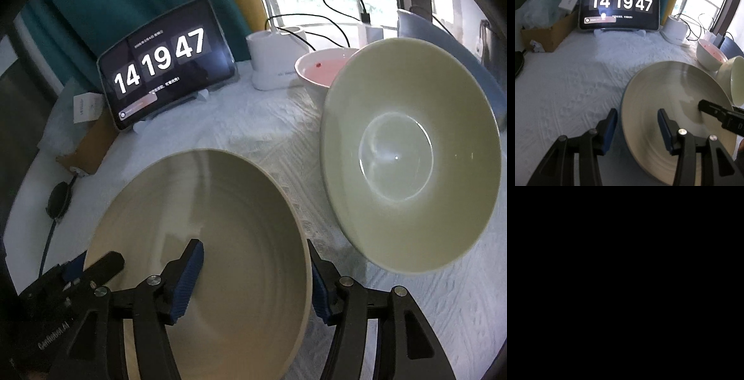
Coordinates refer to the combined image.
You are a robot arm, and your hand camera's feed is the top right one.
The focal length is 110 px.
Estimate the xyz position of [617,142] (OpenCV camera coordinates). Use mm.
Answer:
(-15, 64, 126)

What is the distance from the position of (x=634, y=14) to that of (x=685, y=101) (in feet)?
0.899

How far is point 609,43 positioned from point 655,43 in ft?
0.420

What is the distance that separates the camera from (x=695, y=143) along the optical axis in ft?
0.205

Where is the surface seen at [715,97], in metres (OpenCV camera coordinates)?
(0.162, 0.012, 0.154)

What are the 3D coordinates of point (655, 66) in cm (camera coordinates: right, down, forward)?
(4.0, -4.1, 15.8)

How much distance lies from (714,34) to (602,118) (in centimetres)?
68.7

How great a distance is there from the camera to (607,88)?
0.168 meters

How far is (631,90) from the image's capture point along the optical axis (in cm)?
13.1

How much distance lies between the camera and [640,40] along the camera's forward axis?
0.873ft

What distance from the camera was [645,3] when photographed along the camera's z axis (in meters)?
0.241

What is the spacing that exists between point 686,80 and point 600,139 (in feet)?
0.556

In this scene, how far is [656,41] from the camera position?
27.7 cm

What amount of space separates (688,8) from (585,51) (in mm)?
2170

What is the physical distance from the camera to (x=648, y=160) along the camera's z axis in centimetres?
9.7

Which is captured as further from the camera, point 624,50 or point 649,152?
point 624,50

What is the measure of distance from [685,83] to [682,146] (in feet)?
0.444

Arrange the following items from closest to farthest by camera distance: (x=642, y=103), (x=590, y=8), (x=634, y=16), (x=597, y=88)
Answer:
(x=642, y=103) < (x=597, y=88) < (x=590, y=8) < (x=634, y=16)

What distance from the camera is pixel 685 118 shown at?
14.5 centimetres

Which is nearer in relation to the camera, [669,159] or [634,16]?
[669,159]

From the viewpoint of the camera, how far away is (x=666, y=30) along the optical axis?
0.305m

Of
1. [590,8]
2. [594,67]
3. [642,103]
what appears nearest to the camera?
[642,103]

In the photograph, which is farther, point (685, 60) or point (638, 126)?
point (685, 60)
